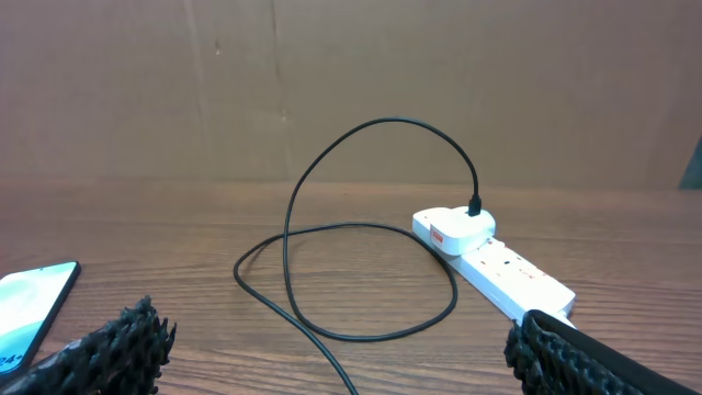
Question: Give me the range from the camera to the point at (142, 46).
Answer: 23.0 in

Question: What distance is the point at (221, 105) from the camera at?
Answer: 24.1 in

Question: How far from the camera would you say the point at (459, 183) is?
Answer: 24.3 in

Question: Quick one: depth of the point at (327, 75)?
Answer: 22.5 in

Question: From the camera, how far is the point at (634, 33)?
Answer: 19.8 in

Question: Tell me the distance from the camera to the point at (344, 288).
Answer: 15.0 in

